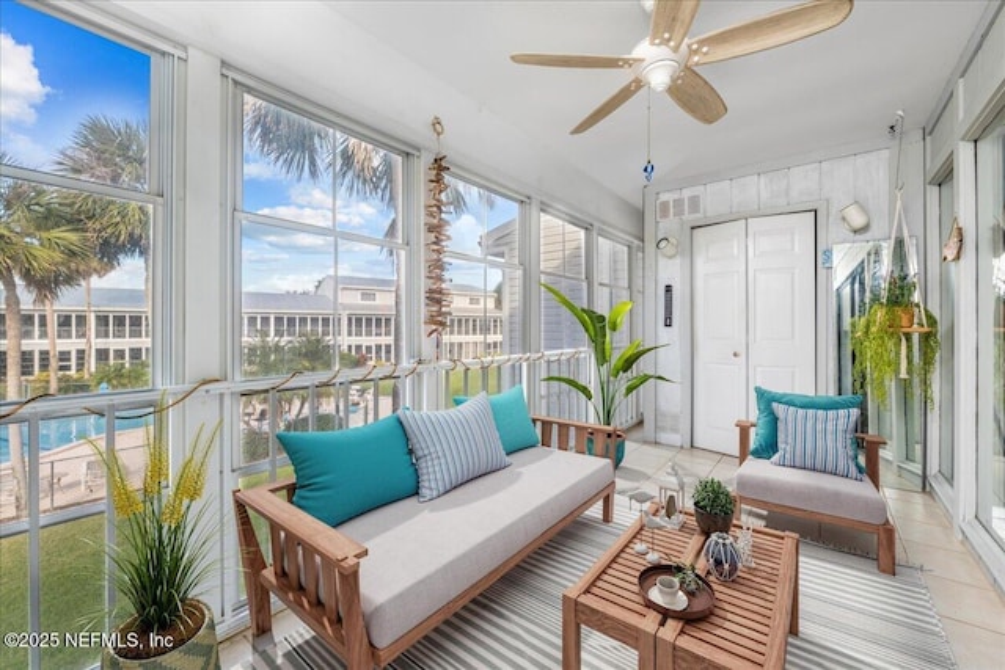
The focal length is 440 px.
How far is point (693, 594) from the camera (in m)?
1.393
